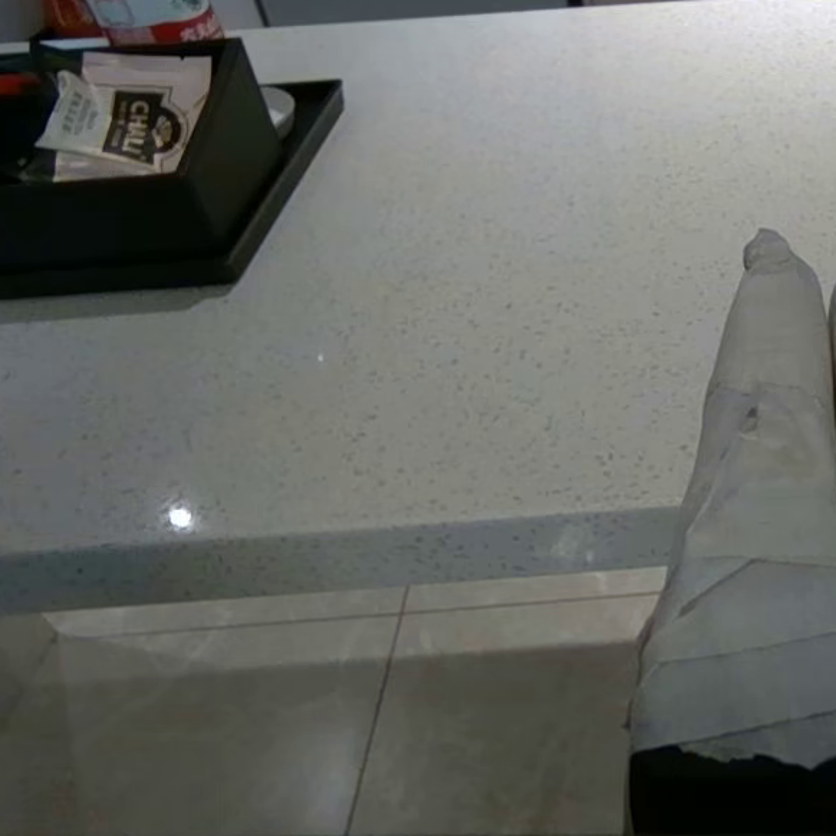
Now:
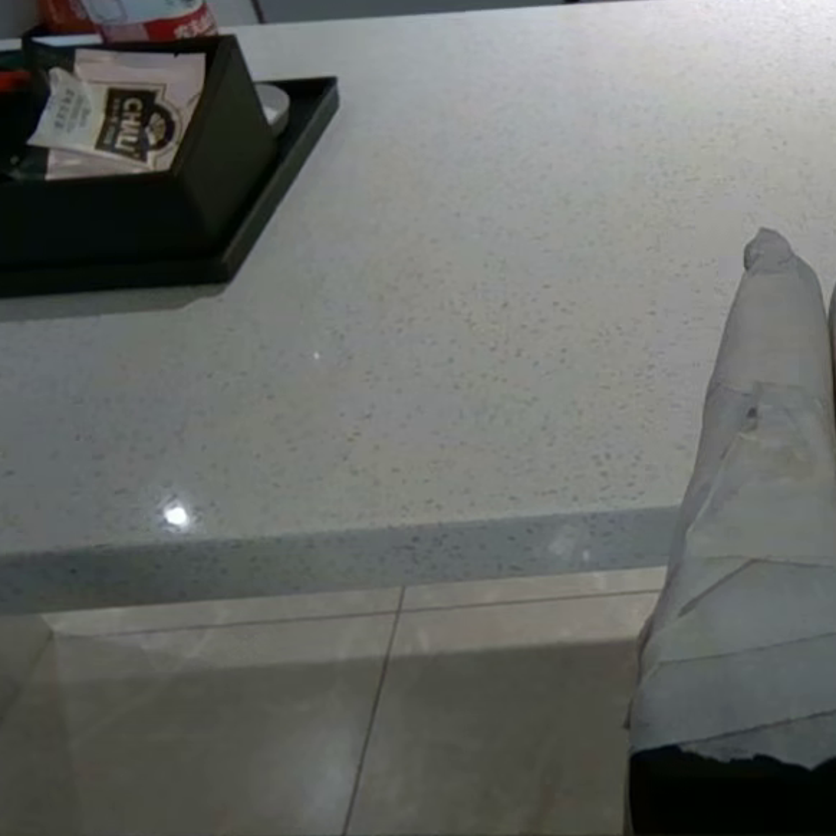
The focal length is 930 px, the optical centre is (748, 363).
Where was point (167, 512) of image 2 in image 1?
[172, 511]
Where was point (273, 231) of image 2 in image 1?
[278, 233]
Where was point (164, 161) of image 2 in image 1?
[170, 163]
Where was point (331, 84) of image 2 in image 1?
[335, 86]
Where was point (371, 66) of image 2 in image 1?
[375, 69]
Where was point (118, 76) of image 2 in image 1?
[125, 79]
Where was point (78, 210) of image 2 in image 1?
[85, 212]
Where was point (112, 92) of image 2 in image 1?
[119, 95]
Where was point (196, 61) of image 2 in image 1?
[202, 64]
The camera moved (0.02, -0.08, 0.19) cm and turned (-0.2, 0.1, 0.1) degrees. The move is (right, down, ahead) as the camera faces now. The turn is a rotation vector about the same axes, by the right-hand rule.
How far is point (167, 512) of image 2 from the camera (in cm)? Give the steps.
Match in image 1: (172, 511)
Lens distortion: small
Without the rotation = (172, 511) rotated by (0.2, -0.1, -0.1) degrees = (170, 509)
Parallax in x = 170 - 167 = 3 px, too small to triangulate
Depth by eye ~ 36.7 cm
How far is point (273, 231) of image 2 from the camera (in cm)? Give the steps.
Match in image 1: (278, 233)
Lens distortion: small
Without the rotation = (278, 233) rotated by (0.2, -0.1, -0.1) degrees = (275, 230)
Parallax in x = 275 - 273 = 2 px, too small to triangulate
Depth by eye ~ 52.1 cm
